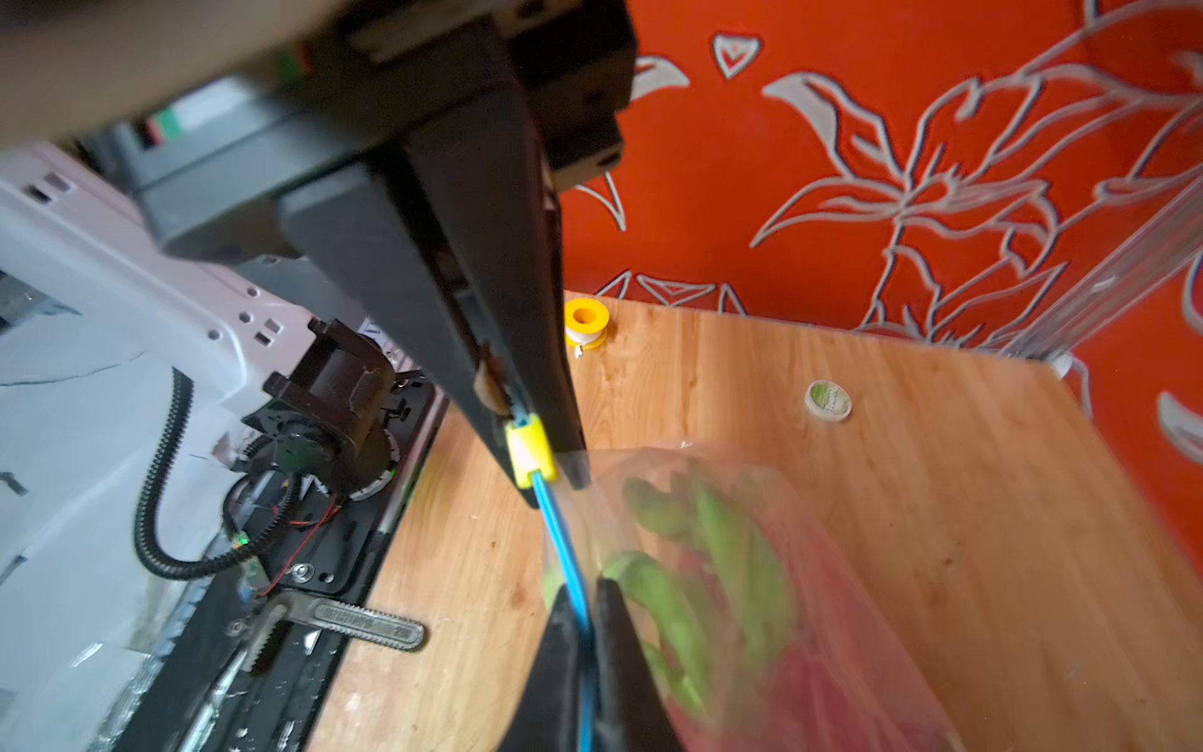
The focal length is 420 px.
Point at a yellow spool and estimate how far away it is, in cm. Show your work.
Pixel: (586, 317)
Endpoints: (587, 298), (587, 349)
Apparent size = 349 - 298 = 51 px
Physical size ≈ 6.0 cm
Distance from the camera = focal length * physical size / apparent size = 420 * 6.0 / 51 = 49.4 cm
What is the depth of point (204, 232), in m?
0.073
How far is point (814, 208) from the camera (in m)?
0.488
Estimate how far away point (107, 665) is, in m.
0.301
